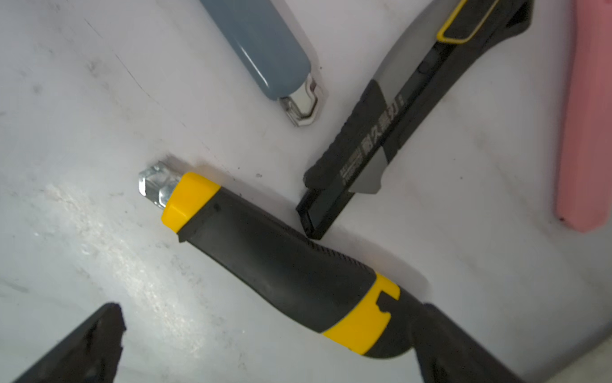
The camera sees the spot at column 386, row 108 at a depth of 150 mm.
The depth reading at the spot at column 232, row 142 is 155 mm.
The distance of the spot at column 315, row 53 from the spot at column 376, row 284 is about 115 mm.
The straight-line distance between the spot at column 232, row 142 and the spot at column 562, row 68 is 183 mm.
